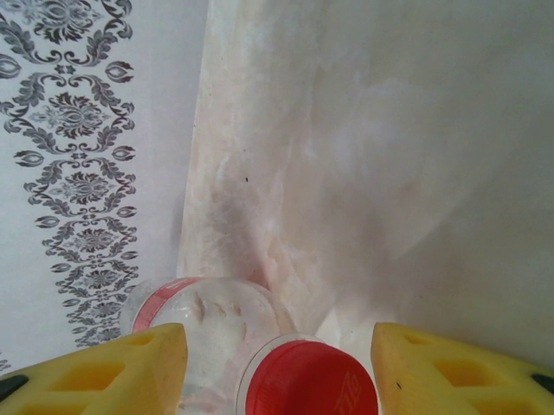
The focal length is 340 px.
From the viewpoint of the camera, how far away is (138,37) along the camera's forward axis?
0.622 feet

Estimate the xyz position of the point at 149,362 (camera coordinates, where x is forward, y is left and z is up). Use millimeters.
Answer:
(69, 26, -31)

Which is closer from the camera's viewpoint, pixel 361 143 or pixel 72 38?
pixel 361 143

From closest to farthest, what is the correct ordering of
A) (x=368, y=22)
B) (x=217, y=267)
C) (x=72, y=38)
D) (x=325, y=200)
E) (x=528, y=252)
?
(x=528, y=252)
(x=368, y=22)
(x=325, y=200)
(x=72, y=38)
(x=217, y=267)

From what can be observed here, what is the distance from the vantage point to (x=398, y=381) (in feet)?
0.247

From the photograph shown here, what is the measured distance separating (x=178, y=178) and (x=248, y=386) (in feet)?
0.718

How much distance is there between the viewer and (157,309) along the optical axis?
0.140 m

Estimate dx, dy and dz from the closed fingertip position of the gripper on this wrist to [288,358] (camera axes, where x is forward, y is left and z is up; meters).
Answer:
(-0.017, -0.002, 0.002)

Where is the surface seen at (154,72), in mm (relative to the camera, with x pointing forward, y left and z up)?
(207, 75, 85)

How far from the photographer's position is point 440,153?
7.8 cm

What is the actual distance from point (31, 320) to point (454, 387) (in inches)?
15.15

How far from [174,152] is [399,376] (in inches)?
8.88

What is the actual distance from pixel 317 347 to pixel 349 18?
0.288 ft

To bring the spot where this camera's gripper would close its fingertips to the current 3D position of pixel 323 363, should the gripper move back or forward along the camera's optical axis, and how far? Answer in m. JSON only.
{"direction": "back", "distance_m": 0.019}

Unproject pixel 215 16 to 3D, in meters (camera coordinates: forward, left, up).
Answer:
(0.171, 0.031, 0.098)

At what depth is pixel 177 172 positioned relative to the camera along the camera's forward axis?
0.272 meters

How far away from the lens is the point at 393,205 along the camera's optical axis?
0.092 metres

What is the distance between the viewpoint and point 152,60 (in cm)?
20.2

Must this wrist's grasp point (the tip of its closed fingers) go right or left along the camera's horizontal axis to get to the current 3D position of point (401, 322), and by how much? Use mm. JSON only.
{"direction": "right", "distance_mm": 35}

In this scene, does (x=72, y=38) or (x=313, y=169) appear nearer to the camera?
(x=313, y=169)

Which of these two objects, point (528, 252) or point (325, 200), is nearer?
point (528, 252)

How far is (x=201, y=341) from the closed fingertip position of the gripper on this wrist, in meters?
0.036

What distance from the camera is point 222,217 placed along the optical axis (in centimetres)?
20.7

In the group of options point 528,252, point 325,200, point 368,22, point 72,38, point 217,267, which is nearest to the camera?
point 528,252

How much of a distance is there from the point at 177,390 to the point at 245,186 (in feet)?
0.340

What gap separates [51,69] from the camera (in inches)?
7.18

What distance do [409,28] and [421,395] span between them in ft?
0.262
